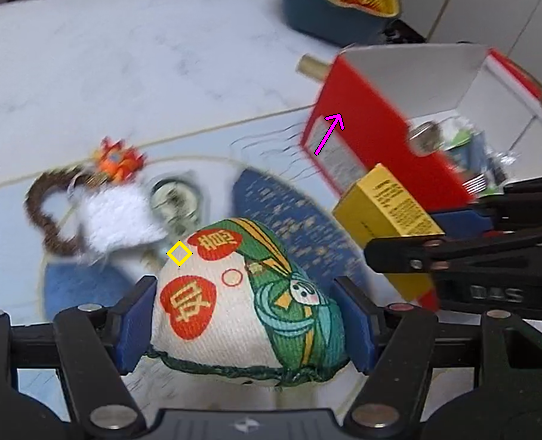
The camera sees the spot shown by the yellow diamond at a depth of 153 millimetres.
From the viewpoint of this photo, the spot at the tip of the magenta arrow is 377 millimetres away.
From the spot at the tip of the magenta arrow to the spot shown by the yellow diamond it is 262 millimetres.
